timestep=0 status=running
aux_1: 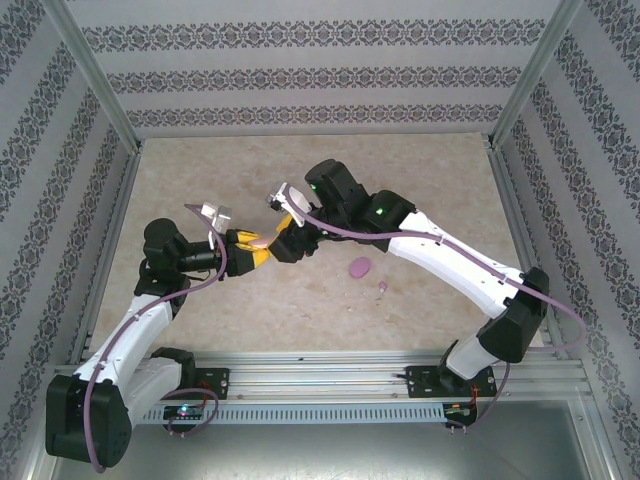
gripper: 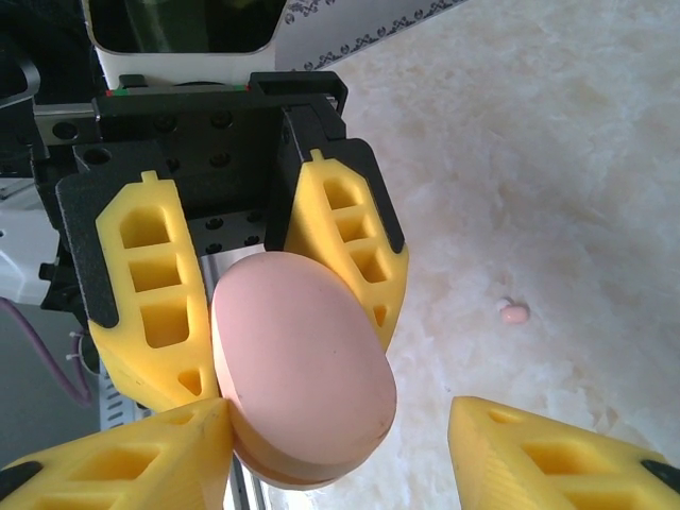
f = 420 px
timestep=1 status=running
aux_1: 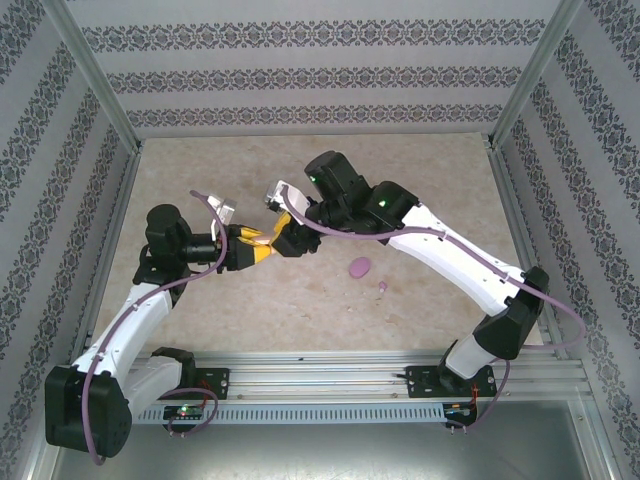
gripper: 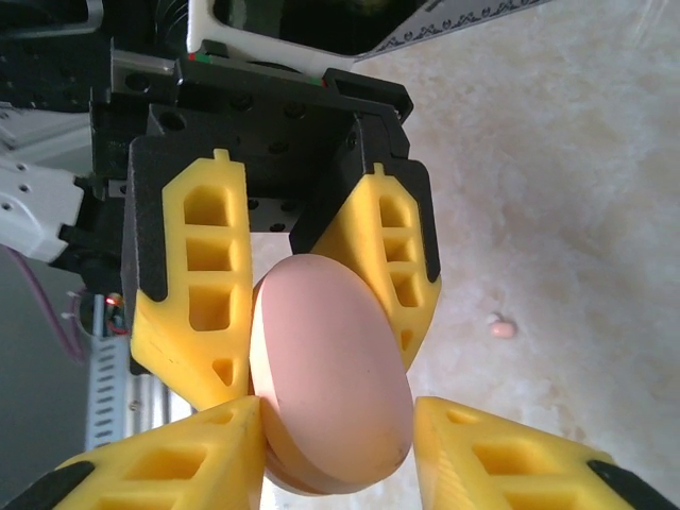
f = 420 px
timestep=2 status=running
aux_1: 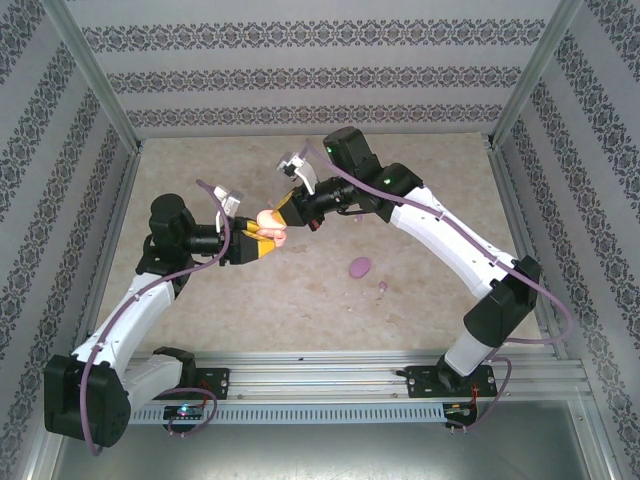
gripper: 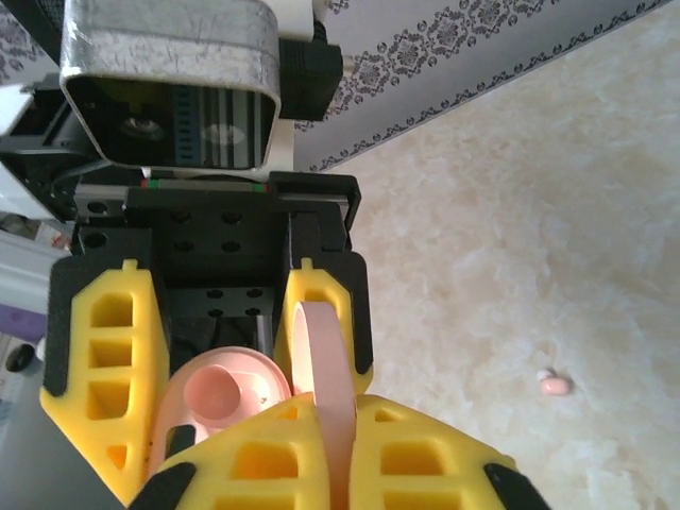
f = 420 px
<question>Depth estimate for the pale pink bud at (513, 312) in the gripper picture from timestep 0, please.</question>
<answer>35.8 cm or so.</answer>
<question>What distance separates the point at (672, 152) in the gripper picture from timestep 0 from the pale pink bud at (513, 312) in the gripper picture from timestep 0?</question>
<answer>About 21.9 cm, straight-line.</answer>
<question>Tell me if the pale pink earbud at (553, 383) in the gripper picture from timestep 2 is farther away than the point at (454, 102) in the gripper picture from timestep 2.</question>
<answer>Nope.</answer>
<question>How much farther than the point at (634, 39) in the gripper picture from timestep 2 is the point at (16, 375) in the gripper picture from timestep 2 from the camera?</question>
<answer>Roughly 17.4 cm.</answer>
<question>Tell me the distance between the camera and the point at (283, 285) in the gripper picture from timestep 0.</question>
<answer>Roughly 10.5 cm from the viewpoint.</answer>
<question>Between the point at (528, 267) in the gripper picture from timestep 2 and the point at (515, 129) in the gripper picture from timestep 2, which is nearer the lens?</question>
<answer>That's the point at (528, 267) in the gripper picture from timestep 2.</answer>
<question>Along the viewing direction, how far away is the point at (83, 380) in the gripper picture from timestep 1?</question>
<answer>The depth is 43.9 cm.</answer>
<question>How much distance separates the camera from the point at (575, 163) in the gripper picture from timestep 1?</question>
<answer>That's 44.1 cm.</answer>
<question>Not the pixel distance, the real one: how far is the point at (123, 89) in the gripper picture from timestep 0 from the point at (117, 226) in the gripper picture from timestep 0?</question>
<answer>It's about 4.6 cm.</answer>
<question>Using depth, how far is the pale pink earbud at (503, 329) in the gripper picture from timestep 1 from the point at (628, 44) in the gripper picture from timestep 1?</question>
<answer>I get 39.9 cm.</answer>
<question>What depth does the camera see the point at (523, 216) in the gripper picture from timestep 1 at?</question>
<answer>About 42.6 cm.</answer>
